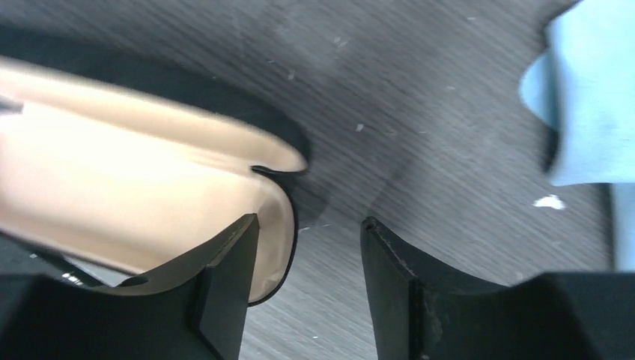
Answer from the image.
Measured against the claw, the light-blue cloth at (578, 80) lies right.
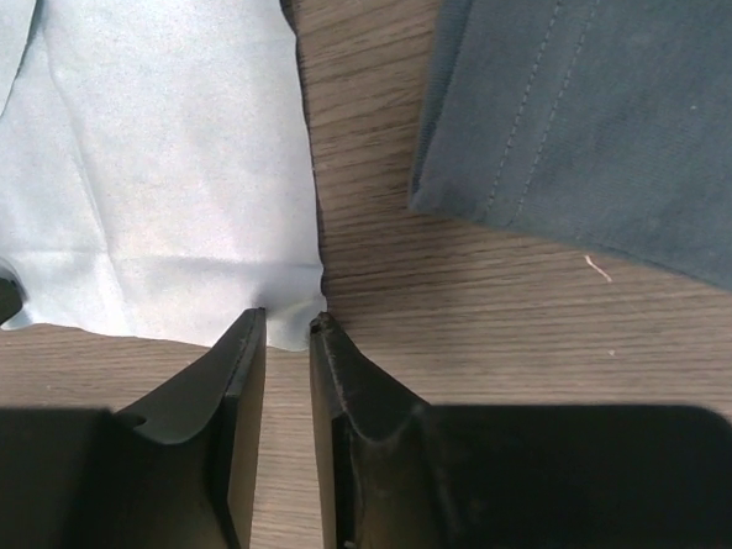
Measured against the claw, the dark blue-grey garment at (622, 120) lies right.
